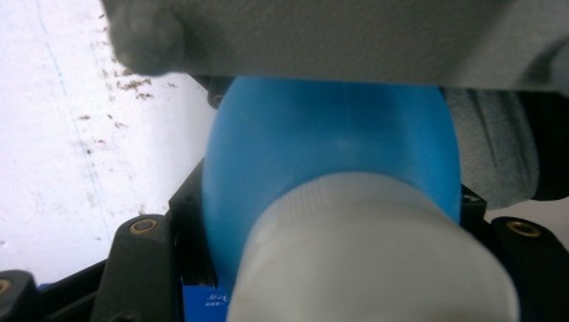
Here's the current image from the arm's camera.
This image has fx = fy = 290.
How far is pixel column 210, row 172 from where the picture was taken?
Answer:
8.8 cm from the camera.
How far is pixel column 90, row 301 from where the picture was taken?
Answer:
7.4 cm from the camera.
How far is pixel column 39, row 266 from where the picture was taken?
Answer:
30.8 cm from the camera.
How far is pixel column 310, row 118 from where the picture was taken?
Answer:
7.6 cm from the camera.
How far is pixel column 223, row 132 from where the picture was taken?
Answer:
8.5 cm from the camera.
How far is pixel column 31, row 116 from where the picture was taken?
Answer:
25.6 cm from the camera.
